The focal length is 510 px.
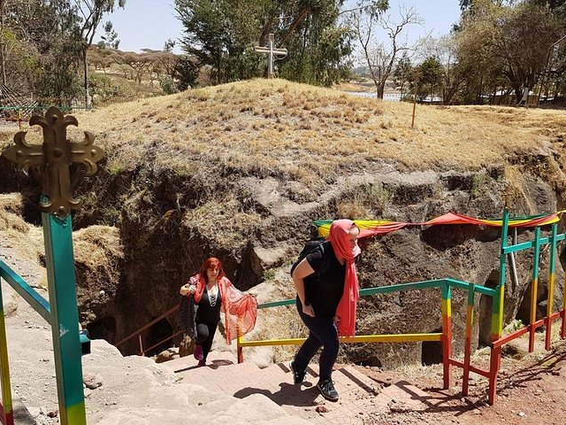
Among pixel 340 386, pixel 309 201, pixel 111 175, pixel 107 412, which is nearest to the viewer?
pixel 107 412

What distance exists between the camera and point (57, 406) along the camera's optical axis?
140 inches

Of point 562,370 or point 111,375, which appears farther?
point 562,370

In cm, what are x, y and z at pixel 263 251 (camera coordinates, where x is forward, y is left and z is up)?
(909, 35, -68)

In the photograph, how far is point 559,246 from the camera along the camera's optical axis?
12626 mm

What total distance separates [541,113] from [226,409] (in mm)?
20523

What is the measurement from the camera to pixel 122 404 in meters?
3.60

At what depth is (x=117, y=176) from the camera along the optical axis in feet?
39.9

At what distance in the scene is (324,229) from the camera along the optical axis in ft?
30.4

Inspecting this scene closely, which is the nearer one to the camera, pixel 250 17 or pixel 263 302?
pixel 263 302

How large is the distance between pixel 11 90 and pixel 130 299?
21169 millimetres

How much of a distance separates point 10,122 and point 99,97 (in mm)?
18224

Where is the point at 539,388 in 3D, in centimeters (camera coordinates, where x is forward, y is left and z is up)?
(496, -250, -171)

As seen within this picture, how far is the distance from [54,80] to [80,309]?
85.7ft

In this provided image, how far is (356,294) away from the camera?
4.29 metres

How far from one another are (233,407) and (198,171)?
783 centimetres

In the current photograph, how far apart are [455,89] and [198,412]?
3802 cm

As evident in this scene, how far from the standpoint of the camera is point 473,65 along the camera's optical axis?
34.3m

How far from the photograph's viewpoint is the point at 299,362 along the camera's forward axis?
15.6 feet

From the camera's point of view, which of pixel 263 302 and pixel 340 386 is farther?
pixel 263 302

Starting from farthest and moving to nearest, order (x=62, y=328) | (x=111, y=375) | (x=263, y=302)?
(x=263, y=302)
(x=111, y=375)
(x=62, y=328)

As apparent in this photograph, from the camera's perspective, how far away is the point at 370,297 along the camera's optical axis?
9.06 m

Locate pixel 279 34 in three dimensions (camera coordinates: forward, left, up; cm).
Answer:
(2841, 17, 979)
